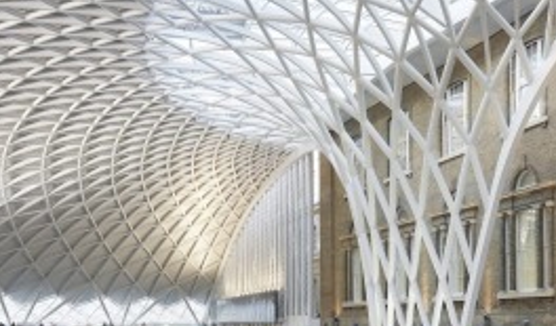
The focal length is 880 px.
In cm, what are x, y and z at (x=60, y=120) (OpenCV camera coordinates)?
(-1194, -228, 4940)

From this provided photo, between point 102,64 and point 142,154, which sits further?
point 142,154

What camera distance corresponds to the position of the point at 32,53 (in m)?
37.3

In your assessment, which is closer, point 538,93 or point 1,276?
point 538,93

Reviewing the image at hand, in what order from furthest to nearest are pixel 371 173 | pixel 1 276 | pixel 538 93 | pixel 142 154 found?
pixel 1 276
pixel 142 154
pixel 371 173
pixel 538 93

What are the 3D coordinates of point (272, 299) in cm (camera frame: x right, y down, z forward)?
(-37, 1055, 6744)

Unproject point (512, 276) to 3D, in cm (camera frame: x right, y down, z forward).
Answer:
(839, 406, 3081)

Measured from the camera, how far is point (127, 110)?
5126 cm

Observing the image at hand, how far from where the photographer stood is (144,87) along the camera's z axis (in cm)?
4615

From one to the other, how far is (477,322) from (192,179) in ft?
142

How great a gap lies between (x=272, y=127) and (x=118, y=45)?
21424 millimetres

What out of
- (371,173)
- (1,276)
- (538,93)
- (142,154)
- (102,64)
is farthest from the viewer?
(1,276)

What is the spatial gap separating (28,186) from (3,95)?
1705 centimetres

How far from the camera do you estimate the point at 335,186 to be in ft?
158

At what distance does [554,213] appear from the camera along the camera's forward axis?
2830cm

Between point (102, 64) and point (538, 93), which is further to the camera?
point (102, 64)

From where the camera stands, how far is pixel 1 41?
3466 cm

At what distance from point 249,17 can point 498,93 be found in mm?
9457

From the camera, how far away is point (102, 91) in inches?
1805

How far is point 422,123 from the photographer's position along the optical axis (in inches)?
1500

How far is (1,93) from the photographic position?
138 ft

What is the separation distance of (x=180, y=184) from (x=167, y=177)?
107 inches

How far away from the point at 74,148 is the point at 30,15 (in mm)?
24062
